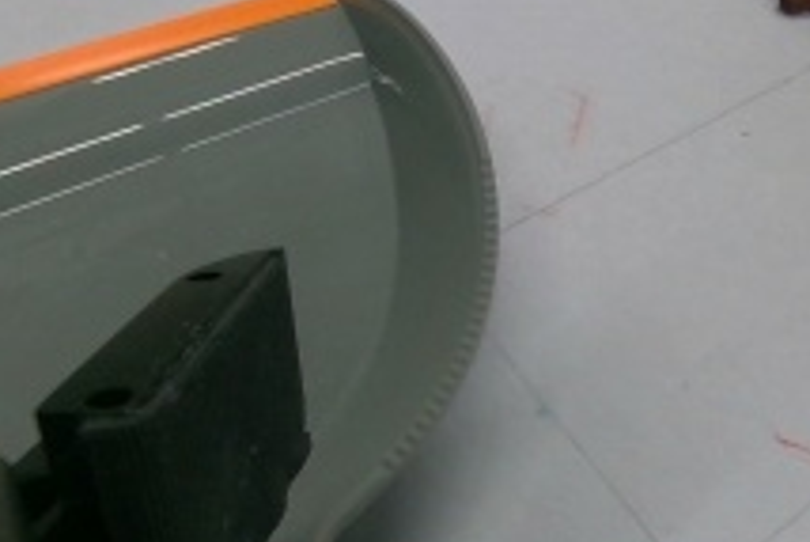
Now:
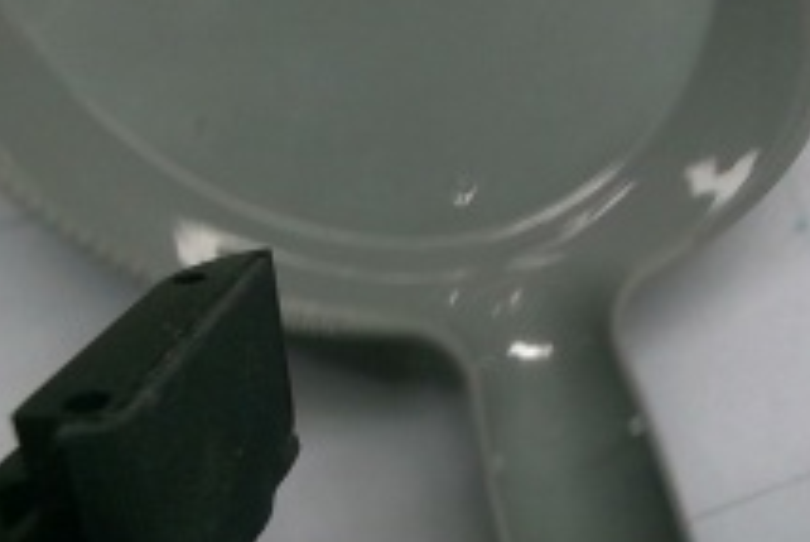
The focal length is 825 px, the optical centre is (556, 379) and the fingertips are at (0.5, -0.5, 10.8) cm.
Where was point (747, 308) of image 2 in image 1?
[510, 508]
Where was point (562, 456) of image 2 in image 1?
out of view
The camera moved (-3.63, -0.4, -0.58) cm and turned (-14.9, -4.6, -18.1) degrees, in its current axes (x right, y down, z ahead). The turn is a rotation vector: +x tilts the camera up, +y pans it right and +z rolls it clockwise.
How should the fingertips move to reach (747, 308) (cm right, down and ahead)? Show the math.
Same point in image 1: (510, 508)
Lens distortion: small
Corrected for the turn = (510, 508) rotated by (14.9, 4.6, 18.1) degrees = (572, 285)
Parallax in x = 572 - 747 = -175 px
Pixels from centre = 572 - 556 = 16 px
Depth = (focal length * move right - pixels from centre * move ahead) / parallax = (825 * (-3.63) - 16 * (-0.58)) / (-175) = (-2994.75 - (-9.28)) / (-175) = -2985.47 / (-175) = 17.1 cm
Right of the camera = (x - centre x) * depth / focal length = (747 - 556) * 17.1 / 825 = 4.0 cm
Down from the camera = (y - centre y) * depth / focal length = (308 - 379) * 17.1 / 825 = -1.5 cm
From the fingertips = (right, down, depth) - fingertips = (4.0, -1.5, 17.1) - (0.5, -0.5, 10.8) = (3.5, -1.0, 6.3) cm
Between the fingers? no
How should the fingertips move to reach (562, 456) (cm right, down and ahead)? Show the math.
Same point in image 1: out of view, so can't triangulate
Depth: about 14.8 cm
Right of the camera = (x - centre x) * depth / focal length = (562 - 556) * 14.8 / 825 = 0.1 cm
Down from the camera = (y - centre y) * depth / focal length = (456 - 379) * 14.8 / 825 = 1.4 cm
From the fingertips = (right, down, depth) - fingertips = (0.1, 1.4, 14.8) - (0.5, -0.5, 10.8) = (-0.4, 1.9, 4.0) cm
Between the fingers? no
